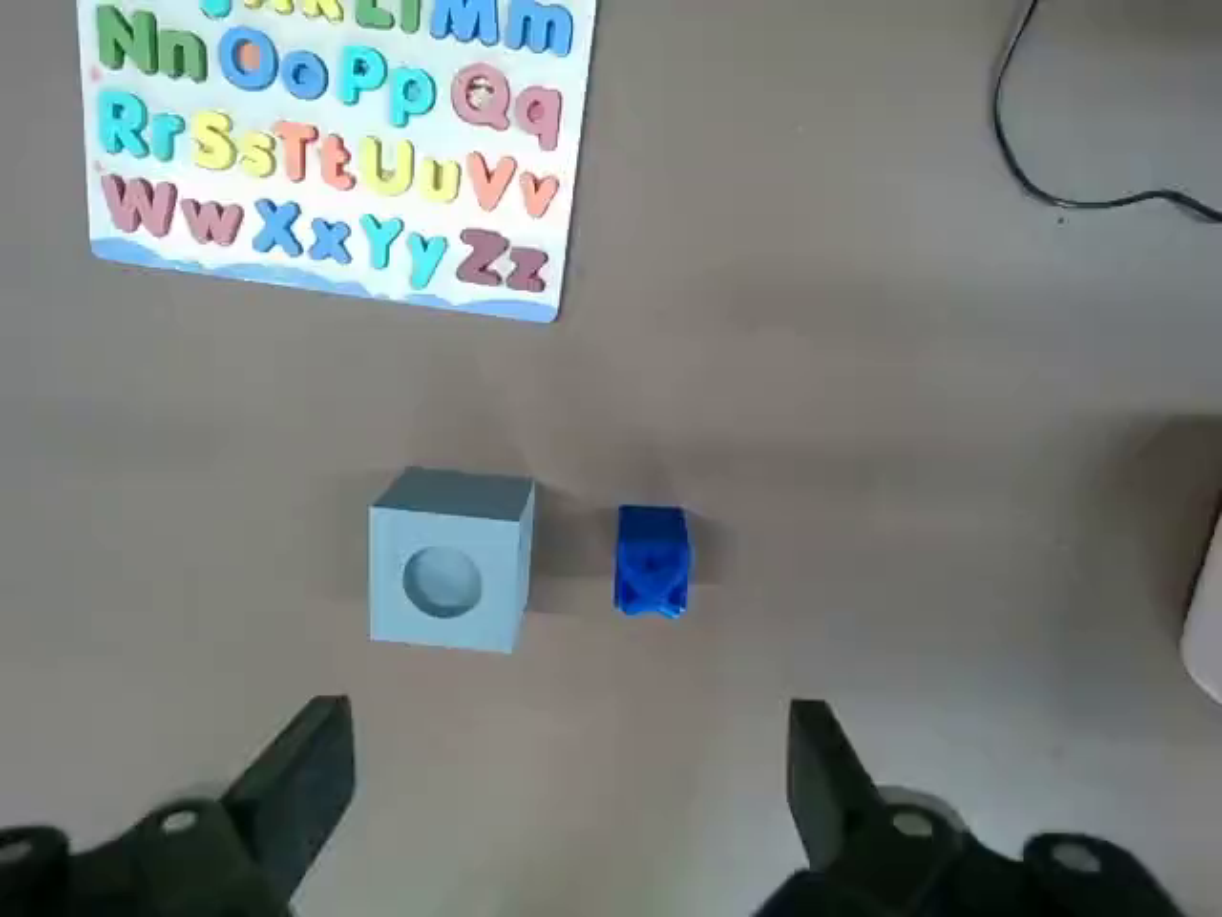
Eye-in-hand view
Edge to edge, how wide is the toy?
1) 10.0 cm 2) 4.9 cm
2)
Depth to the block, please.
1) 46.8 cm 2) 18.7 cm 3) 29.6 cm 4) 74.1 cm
1)
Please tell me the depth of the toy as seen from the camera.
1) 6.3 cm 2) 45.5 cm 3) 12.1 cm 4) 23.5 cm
2)
